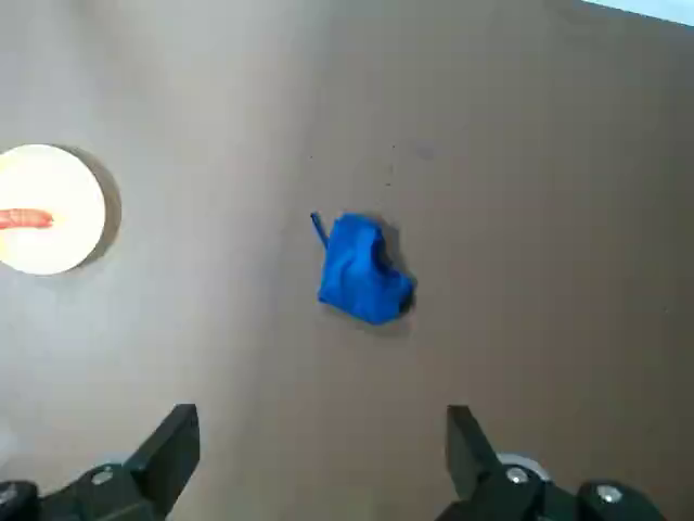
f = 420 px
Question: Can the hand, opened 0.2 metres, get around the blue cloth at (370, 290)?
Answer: Yes

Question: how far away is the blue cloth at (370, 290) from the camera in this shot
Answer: ~0.588 metres

